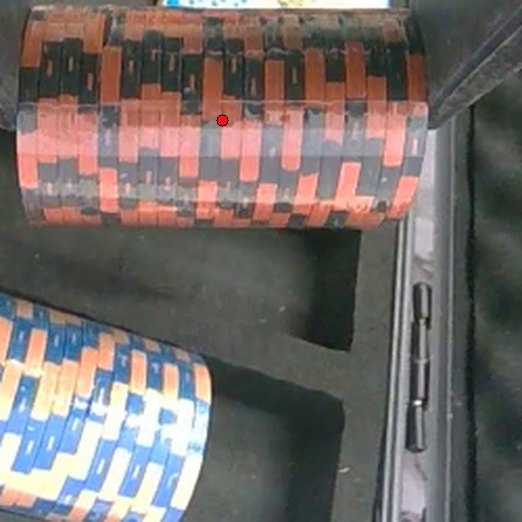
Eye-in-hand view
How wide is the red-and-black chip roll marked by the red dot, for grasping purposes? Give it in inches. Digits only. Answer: 1.5
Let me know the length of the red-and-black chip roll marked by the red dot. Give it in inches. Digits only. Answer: 2.5
